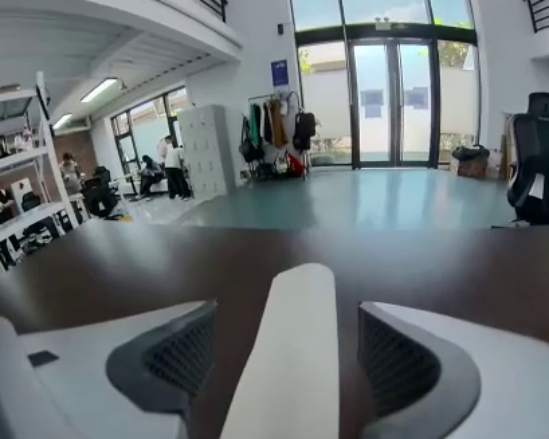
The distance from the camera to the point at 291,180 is 3.734 meters.
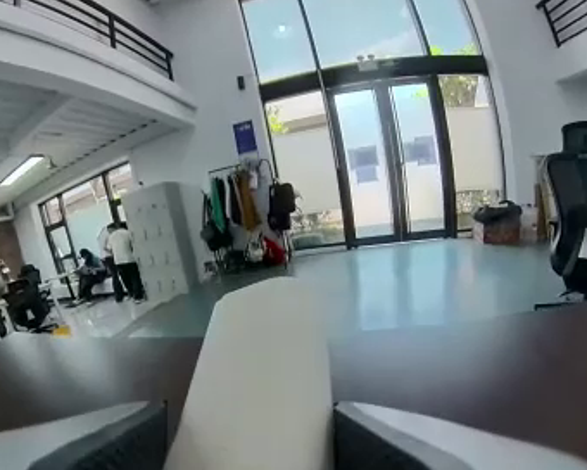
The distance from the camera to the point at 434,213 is 4.017 meters.
